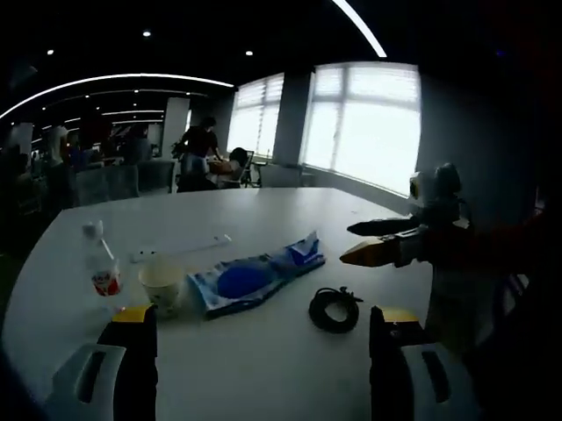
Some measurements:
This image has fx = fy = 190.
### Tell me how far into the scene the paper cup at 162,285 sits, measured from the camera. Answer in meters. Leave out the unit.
0.242

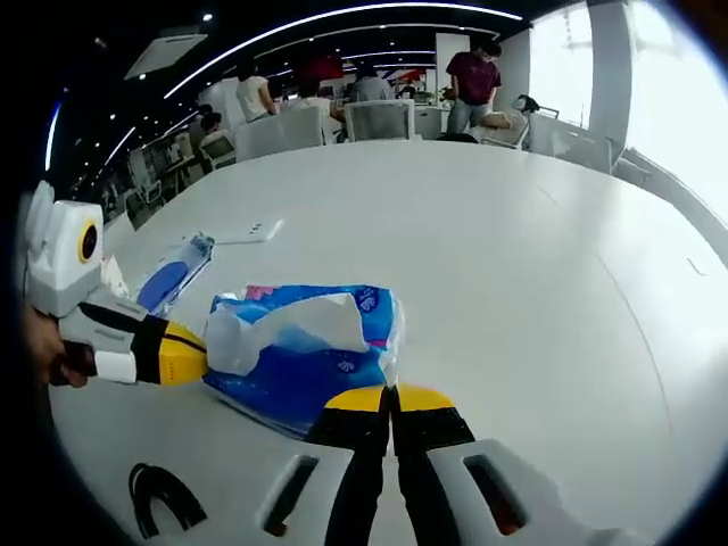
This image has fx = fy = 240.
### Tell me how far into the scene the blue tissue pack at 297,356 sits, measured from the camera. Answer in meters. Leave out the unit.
0.119

